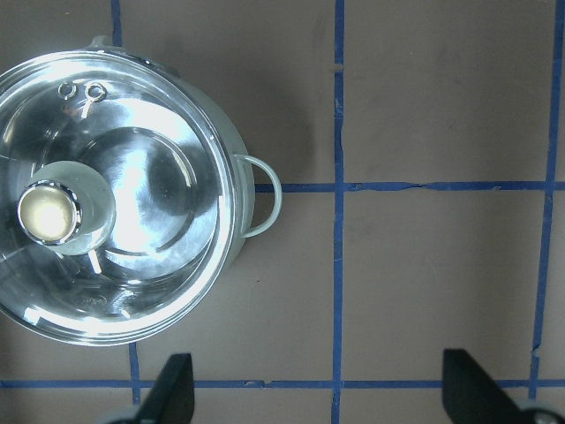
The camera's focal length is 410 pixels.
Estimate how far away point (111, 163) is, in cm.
41.3
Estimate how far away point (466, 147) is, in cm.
44.8
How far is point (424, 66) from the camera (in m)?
0.439
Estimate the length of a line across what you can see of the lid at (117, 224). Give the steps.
Real size ~ 23.5 cm
Opposite edges: (117, 53), (117, 343)
Size in the image = 343 - 53 = 290 px
